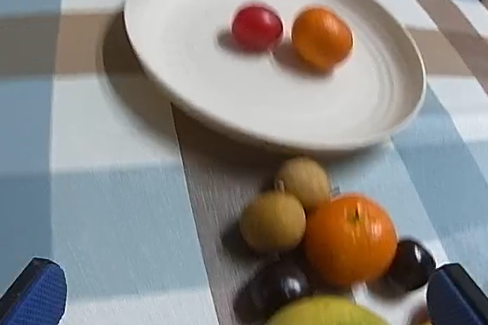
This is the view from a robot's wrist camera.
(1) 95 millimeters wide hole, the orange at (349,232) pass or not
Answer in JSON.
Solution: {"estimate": true}
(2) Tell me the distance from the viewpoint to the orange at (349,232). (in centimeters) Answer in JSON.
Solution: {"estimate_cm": 21.1}
